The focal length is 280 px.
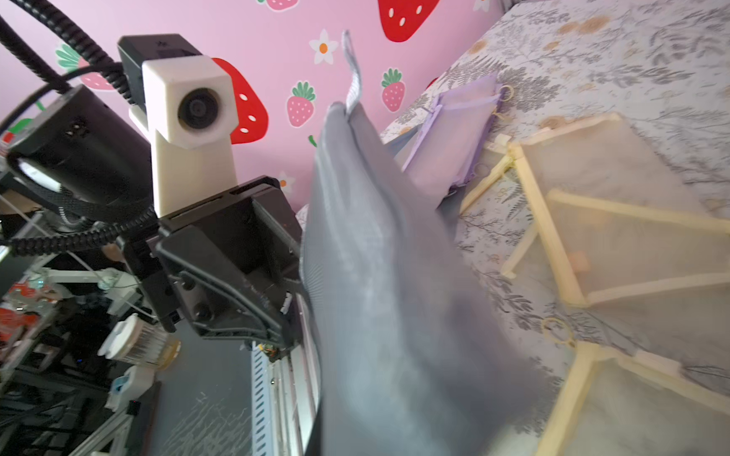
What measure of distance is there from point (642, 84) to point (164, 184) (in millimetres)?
524

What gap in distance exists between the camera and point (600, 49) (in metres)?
0.443

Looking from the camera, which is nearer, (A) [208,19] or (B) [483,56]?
(A) [208,19]

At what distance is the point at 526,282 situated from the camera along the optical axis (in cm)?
32.0

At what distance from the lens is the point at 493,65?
0.574 metres

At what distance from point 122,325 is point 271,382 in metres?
0.446

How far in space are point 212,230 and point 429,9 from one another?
2.379ft

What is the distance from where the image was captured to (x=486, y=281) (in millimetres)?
345

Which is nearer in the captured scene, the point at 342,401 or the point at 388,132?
the point at 342,401

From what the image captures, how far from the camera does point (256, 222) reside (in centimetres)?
16.0

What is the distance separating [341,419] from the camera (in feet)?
0.239

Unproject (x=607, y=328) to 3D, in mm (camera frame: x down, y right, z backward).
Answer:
(82, 210, -262)

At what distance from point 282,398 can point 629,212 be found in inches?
18.68

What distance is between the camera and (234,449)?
41.0cm

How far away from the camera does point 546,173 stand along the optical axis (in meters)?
0.375

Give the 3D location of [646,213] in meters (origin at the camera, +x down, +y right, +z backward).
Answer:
(-0.013, 0.271, -0.293)

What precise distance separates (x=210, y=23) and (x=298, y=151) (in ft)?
0.955

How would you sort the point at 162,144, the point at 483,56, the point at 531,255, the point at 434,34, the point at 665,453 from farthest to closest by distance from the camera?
the point at 434,34 → the point at 483,56 → the point at 531,255 → the point at 665,453 → the point at 162,144

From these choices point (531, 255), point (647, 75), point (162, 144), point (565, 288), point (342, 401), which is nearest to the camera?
point (342, 401)

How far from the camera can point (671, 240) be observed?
0.272 meters

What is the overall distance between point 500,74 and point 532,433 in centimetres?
53.2

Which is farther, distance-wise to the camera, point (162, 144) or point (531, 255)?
point (531, 255)

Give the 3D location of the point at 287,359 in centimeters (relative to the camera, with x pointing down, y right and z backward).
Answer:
(20.1, -12.9, -45.2)
